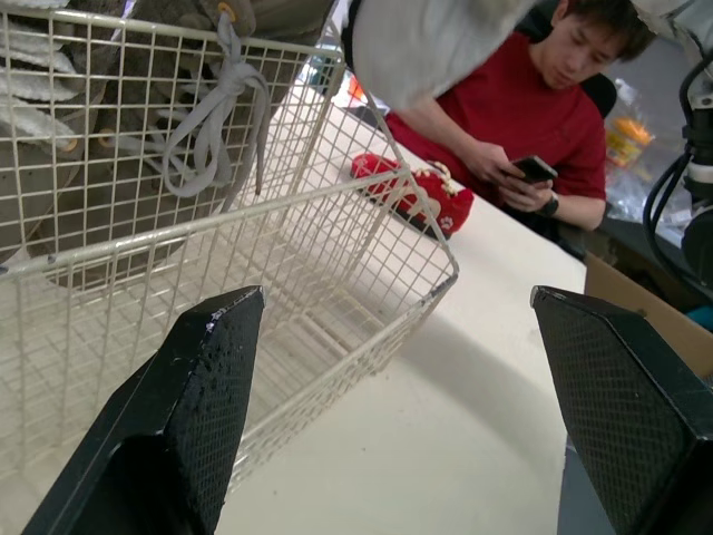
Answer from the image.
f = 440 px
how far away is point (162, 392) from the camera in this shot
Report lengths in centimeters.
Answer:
6.1 cm
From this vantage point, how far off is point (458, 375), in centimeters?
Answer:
37.2 cm
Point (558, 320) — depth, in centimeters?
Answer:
9.0 cm
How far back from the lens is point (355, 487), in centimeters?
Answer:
25.7 cm
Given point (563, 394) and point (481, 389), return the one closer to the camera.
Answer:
Point (563, 394)
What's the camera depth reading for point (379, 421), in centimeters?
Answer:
30.2 cm
